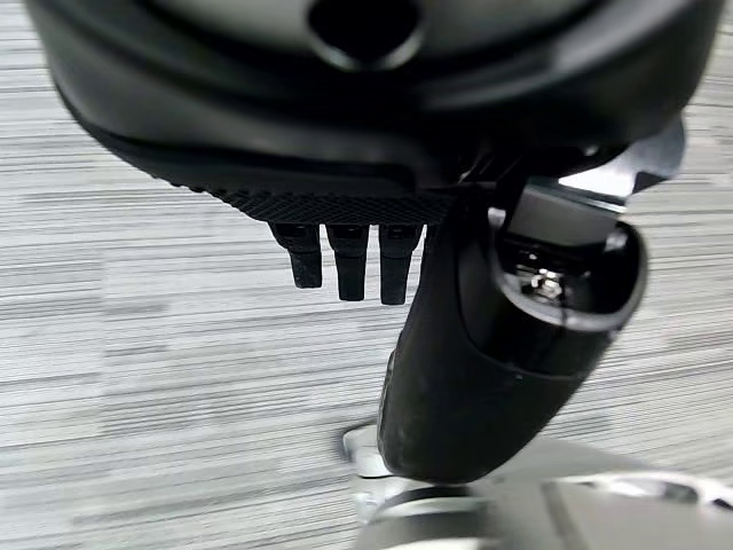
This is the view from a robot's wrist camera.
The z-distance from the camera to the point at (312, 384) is 605 mm.
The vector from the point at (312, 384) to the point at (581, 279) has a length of 595 mm.
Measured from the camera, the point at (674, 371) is 736 mm away.
